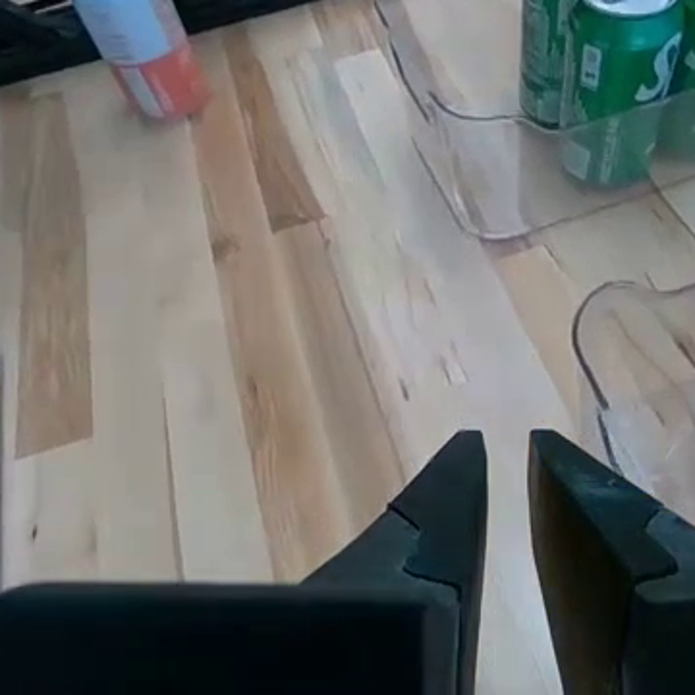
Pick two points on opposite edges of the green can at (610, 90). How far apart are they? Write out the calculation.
Actual size: about 5.9 cm
Opposite edges: (565, 85), (664, 96)
Apparent size = sqrt((664 - 565)^2 + (96 - 85)^2) = 100 px
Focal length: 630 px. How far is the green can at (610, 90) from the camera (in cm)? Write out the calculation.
Distance from the camera = focal length * actual size / apparent size = 630 * 5.9 / 100 = 37.2 cm
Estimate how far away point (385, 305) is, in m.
0.401
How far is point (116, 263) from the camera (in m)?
0.442
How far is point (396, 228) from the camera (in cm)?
43.6
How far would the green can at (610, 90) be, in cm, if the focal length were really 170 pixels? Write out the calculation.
Distance from the camera = focal length * actual size / apparent size = 170 * 5.9 / 100 = 10.0 cm
